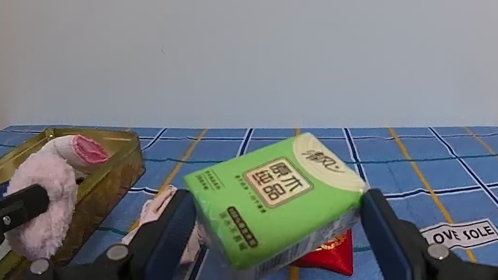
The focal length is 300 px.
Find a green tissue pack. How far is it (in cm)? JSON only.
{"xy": [270, 204], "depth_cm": 10.9}
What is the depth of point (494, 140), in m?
0.43
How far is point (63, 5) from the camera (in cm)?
39.7
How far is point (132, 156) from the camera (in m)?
0.33
